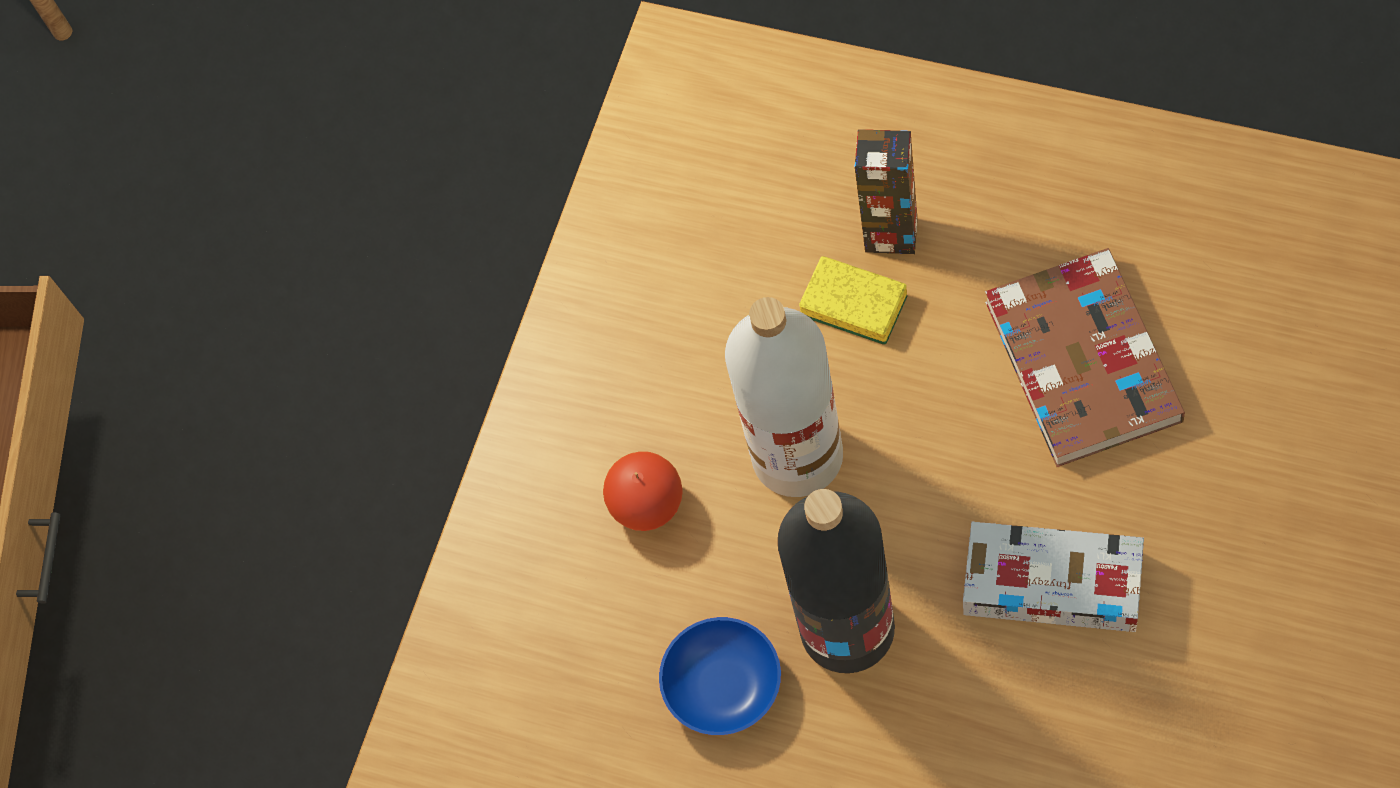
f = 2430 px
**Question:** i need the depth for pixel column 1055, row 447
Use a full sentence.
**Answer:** In camera coordinates, pixel column 1055, row 447 has a depth of 226 centimetres.

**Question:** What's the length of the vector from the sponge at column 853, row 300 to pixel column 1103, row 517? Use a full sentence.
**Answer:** Pixel column 1103, row 517 lies at a distance from the sponge at column 853, row 300 of about 32 centimetres.

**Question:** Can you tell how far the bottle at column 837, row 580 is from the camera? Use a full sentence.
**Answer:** Relative to the camera, the bottle at column 837, row 580 sits at a depth of 201 centimetres.

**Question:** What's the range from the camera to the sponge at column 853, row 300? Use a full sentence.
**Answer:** Looking through the camera, the sponge at column 853, row 300 is about 235 centimetres away.

